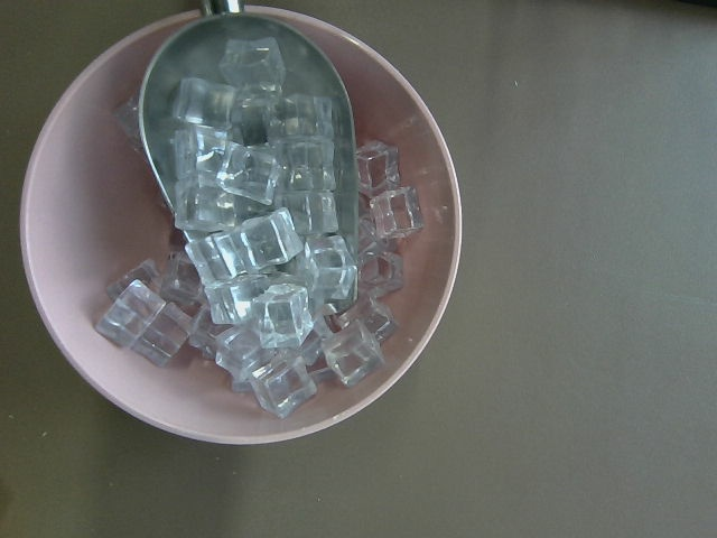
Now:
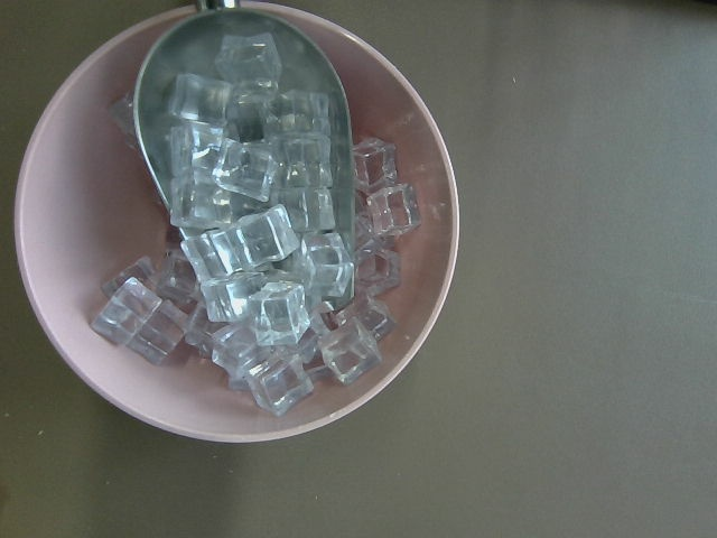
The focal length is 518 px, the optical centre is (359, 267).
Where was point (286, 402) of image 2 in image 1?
[289, 404]
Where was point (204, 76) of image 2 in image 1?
[208, 80]
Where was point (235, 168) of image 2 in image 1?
[240, 172]
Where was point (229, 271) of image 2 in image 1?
[233, 274]
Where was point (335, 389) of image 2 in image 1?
[338, 391]
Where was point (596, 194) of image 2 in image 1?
[598, 197]
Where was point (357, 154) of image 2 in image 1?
[360, 157]
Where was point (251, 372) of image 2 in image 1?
[255, 374]
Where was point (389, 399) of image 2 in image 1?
[391, 401]
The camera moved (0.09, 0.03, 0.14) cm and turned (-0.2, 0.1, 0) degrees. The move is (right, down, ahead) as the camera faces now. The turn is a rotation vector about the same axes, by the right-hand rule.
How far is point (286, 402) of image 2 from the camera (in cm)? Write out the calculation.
In image 1: (289, 404)
Lens distortion: small
Without the rotation = (289, 404) rotated by (0.2, -0.1, 0) degrees = (288, 402)
Disparity in x = 288 − 286 = 2 px, too small to triangulate
Estimated depth ≈ 25.4 cm
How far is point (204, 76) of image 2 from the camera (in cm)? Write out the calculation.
In image 1: (208, 80)
Lens distortion: small
Without the rotation = (208, 80) rotated by (0.2, -0.1, 0) degrees = (207, 78)
Disparity in x = 207 − 204 = 3 px, too small to triangulate
Estimated depth ≈ 24.0 cm
